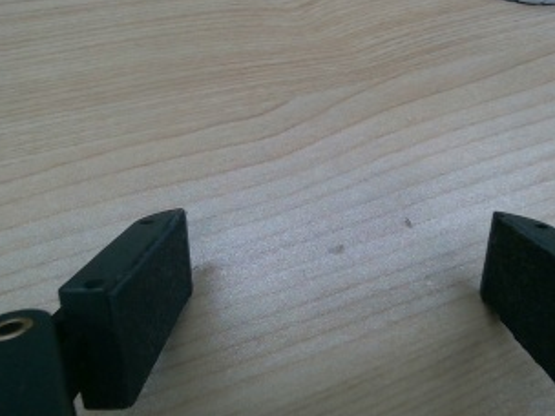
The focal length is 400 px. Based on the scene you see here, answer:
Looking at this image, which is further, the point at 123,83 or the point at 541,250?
the point at 123,83

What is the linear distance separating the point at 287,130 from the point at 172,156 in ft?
0.132

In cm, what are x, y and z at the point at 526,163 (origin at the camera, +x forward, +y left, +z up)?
(13.0, -8.5, 1.5)

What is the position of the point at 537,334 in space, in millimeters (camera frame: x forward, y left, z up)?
(80, -55, -27)

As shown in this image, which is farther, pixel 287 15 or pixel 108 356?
pixel 287 15

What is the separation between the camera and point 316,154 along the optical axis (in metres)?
0.135

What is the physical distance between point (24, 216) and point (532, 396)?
14.4 cm

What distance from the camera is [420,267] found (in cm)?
11.2

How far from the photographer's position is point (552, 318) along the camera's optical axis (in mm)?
75

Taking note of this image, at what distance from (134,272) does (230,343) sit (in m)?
0.041

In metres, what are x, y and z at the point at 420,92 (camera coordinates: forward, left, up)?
(0.149, -0.055, 0.045)

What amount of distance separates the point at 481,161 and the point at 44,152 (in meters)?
0.147

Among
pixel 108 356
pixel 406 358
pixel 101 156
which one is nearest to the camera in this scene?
pixel 108 356

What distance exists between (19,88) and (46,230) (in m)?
0.061

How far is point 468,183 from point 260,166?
69mm

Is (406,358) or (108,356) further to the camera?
(406,358)

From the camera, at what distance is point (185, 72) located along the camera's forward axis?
15.2 cm

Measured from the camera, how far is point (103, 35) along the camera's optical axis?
16.0 cm

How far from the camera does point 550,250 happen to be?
7.6 cm

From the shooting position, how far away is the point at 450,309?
104 millimetres

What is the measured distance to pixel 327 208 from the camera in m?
0.124

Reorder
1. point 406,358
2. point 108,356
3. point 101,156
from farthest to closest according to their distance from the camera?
point 101,156, point 406,358, point 108,356

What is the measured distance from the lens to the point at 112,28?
162mm
